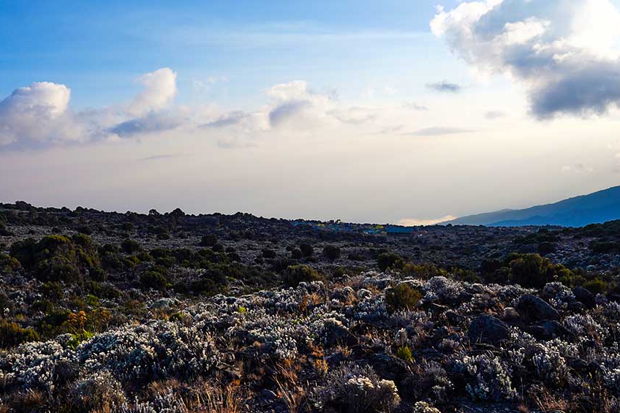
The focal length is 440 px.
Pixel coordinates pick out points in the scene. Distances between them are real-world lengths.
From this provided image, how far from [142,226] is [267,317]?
44.2 meters

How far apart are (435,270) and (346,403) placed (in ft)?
52.0

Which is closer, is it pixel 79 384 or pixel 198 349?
pixel 79 384

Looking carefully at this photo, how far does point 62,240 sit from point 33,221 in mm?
22227

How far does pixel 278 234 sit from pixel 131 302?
36953 mm

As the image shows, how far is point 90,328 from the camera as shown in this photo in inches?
612

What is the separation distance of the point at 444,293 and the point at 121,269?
21.3m

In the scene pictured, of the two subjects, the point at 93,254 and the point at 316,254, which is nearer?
the point at 93,254

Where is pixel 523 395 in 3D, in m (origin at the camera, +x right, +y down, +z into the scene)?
(3.35, 2.96, 7.24)

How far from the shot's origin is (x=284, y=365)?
853 cm

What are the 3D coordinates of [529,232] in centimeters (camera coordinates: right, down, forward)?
(2967, 350, 6071)

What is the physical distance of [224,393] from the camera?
7370 mm

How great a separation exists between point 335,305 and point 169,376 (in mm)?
5182

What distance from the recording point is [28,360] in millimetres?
9113

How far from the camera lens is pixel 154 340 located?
9.36m

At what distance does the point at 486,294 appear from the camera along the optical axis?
12339 mm

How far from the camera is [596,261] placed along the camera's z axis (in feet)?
102

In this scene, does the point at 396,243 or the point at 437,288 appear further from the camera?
the point at 396,243

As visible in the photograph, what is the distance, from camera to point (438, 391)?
284 inches

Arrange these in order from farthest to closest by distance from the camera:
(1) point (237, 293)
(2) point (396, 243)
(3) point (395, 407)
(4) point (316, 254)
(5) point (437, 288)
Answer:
(2) point (396, 243) > (4) point (316, 254) > (1) point (237, 293) > (5) point (437, 288) > (3) point (395, 407)

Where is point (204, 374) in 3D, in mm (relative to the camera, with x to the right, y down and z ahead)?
(-2014, 3175, 8445)

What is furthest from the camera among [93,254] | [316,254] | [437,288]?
[316,254]

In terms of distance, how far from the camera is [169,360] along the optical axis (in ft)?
28.7
